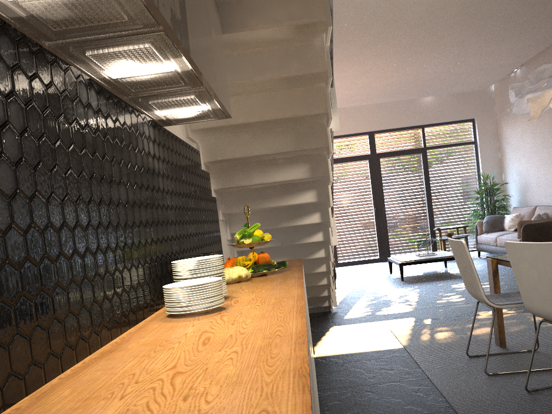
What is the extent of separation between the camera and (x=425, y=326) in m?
4.97

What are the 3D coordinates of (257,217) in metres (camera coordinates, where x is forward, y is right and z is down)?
(4.41, -0.16, 0.09)

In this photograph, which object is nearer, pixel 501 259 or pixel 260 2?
pixel 260 2

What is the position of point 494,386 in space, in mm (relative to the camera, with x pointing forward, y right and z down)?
(3157, 1358, 1116)

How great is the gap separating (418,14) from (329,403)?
4.89 m

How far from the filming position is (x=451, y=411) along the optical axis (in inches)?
113

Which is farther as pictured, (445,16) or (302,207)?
(445,16)

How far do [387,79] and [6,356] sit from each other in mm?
8949

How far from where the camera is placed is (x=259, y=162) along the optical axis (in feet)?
12.6

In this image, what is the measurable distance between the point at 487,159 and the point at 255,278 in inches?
388

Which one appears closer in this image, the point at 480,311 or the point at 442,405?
the point at 442,405

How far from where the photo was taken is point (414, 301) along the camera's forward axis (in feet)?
20.8

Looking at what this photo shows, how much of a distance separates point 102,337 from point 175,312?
41 cm

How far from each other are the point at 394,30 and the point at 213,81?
5.36 meters

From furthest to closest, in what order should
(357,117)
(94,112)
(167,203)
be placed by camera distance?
(357,117) > (167,203) > (94,112)

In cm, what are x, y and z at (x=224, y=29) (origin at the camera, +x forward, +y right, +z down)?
(267, -26, -88)

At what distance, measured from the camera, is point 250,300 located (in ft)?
6.76

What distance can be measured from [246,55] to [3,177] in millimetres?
2046

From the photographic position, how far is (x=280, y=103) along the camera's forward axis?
10.6ft

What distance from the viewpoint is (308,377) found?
0.97 meters

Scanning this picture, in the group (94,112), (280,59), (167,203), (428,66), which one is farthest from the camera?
(428,66)

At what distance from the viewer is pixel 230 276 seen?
8.92 ft

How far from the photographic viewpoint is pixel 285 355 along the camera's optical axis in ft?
3.79
